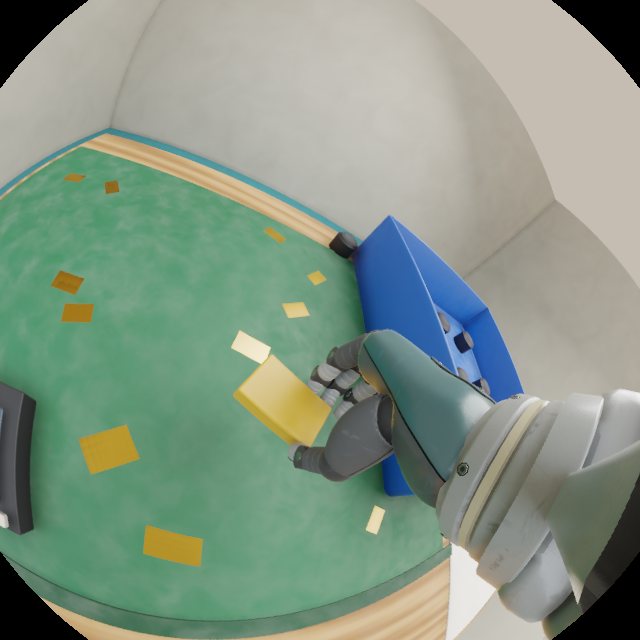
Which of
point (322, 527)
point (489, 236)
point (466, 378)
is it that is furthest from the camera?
point (489, 236)

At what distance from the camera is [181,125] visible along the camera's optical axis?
1.522 meters

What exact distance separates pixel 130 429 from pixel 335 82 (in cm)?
253.5

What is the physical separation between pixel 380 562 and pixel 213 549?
224 mm

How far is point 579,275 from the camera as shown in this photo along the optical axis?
5.160 feet

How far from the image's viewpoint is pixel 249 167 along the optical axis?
2.021 meters

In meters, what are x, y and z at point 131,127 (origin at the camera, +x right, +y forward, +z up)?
(-2.021, 1.355, 2.064)

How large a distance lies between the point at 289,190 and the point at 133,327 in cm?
248.8

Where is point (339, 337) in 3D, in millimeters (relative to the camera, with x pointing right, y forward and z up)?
(32, 394, -29)

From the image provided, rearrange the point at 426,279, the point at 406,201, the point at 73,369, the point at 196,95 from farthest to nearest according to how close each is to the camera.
the point at 406,201 → the point at 196,95 → the point at 426,279 → the point at 73,369

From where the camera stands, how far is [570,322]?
63.78 inches

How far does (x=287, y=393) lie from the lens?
17.8 centimetres

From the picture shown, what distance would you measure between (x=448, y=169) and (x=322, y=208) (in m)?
1.514

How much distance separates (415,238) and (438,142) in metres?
2.217

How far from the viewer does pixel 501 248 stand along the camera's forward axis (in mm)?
2707

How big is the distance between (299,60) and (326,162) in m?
1.117

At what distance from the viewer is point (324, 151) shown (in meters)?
1.930

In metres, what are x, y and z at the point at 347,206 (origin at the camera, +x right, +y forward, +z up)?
(0.306, 2.431, 1.263)

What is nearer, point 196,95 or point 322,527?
point 322,527

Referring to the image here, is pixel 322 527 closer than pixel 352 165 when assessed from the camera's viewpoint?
Yes

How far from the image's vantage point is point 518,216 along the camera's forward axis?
2.272 metres

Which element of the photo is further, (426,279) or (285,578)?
(426,279)

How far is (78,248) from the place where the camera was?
188 mm
